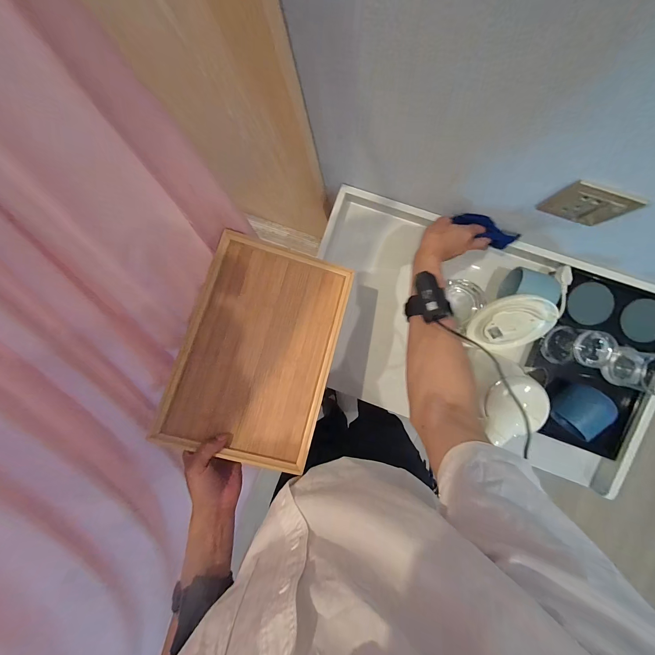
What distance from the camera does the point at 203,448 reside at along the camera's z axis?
0.397m

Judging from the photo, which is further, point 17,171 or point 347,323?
point 347,323

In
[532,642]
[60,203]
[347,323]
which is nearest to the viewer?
[532,642]

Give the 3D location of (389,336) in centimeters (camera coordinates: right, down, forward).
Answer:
(14.1, 2.0, 65.4)

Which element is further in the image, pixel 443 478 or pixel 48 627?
pixel 48 627

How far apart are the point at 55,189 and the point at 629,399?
36.61 inches

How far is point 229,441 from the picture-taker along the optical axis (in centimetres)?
42.1

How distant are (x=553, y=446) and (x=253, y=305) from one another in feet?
2.486

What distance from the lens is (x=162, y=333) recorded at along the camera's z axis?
16.16 inches

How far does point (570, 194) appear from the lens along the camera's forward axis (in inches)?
15.61

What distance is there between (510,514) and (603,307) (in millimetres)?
573

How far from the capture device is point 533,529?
0.207 m

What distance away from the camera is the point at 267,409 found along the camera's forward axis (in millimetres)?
448

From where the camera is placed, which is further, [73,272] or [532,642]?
[73,272]

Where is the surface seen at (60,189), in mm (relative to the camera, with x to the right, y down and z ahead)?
(-209, -108, 227)

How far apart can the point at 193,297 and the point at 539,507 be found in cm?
46.5

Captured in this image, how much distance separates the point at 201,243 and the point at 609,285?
2.469 feet

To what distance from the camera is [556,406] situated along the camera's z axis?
0.601 meters

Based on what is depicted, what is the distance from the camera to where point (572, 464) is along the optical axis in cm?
65.4

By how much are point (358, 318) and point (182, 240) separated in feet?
1.302

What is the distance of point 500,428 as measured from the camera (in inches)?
17.93

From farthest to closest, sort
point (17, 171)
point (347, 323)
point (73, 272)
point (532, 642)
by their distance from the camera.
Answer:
point (347, 323) > point (73, 272) > point (17, 171) > point (532, 642)

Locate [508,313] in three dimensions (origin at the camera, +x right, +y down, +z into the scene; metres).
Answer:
(0.334, -0.026, 0.534)
